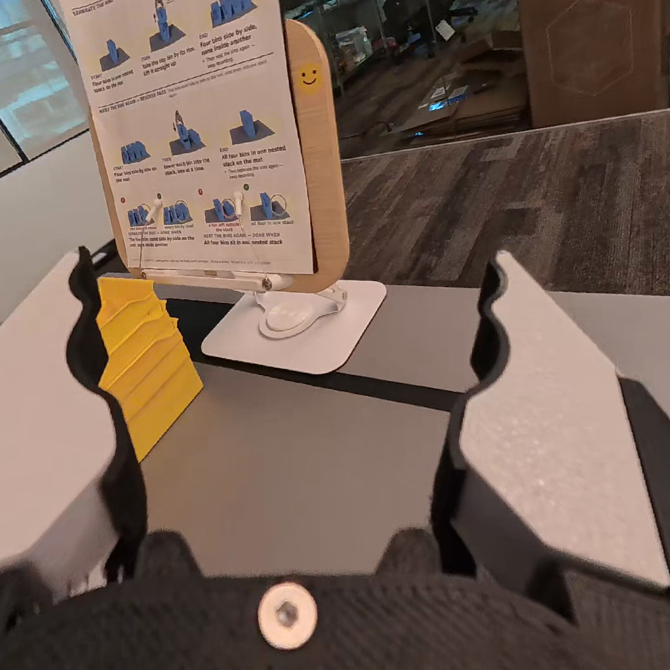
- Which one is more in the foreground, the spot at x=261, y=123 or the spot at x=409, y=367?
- Looking at the spot at x=261, y=123 and the spot at x=409, y=367, the camera sits closer to the spot at x=261, y=123.
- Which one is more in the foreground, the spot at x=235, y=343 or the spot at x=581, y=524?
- Looking at the spot at x=235, y=343 and the spot at x=581, y=524, the camera sits closer to the spot at x=581, y=524.
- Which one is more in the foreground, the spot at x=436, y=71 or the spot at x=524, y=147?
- Looking at the spot at x=436, y=71 and the spot at x=524, y=147, the camera sits closer to the spot at x=524, y=147.
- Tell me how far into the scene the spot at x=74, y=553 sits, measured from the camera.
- The spot at x=74, y=553 has a depth from the camera of 2.6 inches.
